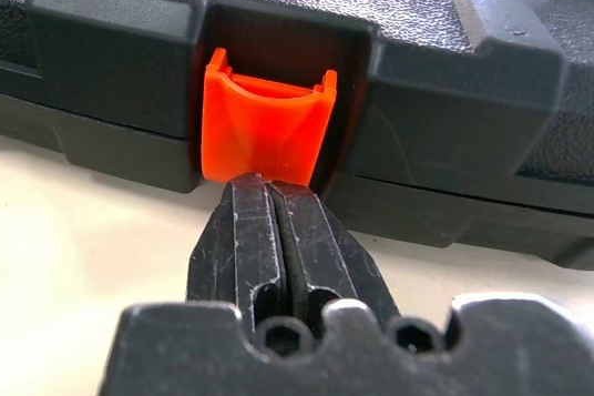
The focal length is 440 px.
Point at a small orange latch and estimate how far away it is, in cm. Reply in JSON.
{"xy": [266, 130], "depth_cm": 9.6}
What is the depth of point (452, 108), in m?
0.087
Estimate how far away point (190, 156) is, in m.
0.115
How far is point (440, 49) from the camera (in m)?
0.086
